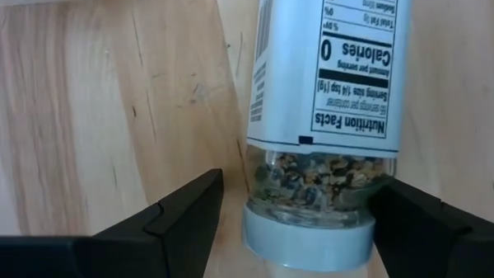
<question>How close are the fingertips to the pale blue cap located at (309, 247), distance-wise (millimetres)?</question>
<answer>40 mm</answer>
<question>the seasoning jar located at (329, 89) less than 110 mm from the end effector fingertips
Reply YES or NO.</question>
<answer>YES</answer>
